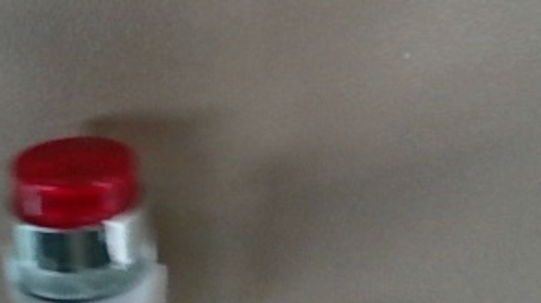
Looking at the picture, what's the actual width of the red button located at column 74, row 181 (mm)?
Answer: 22 mm
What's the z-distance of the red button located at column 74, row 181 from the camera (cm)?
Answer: 12.2 cm
